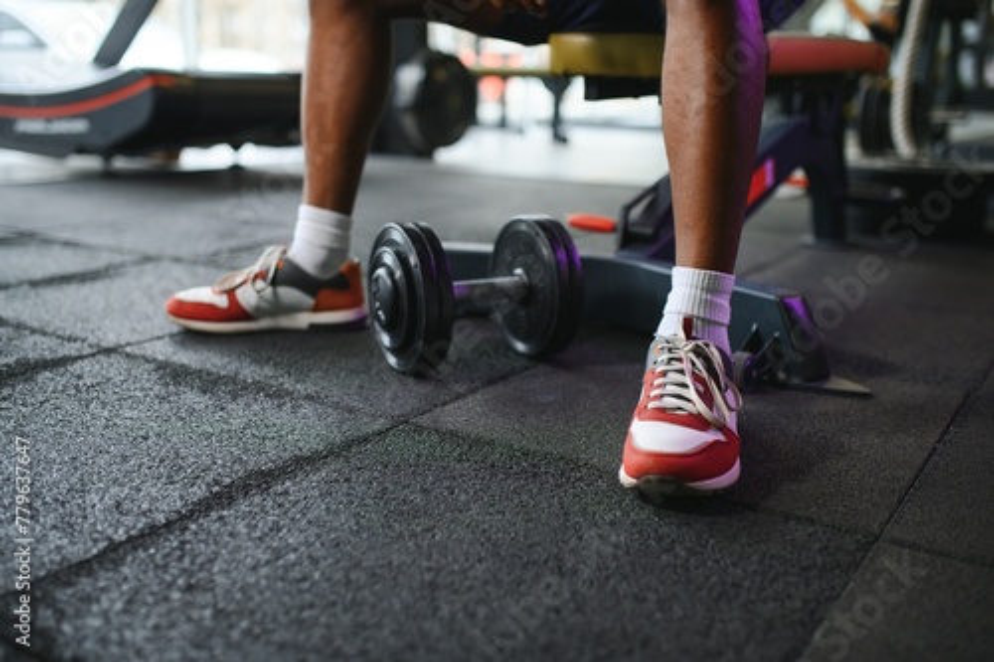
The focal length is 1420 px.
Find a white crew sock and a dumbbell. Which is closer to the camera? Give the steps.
White crew sock: at (700, 305), depth ~ 158.0 cm
Dumbbell: at (507, 291), depth ~ 189.1 cm
Compare the depths: 158.0 < 189.1
Closer to the camera: white crew sock
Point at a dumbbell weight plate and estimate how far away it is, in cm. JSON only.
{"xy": [410, 297], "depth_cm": 177.2}
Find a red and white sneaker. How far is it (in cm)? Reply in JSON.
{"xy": [271, 299], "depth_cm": 200.2}
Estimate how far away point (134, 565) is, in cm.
135.0
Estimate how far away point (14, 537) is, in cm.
138.4
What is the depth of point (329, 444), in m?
1.610
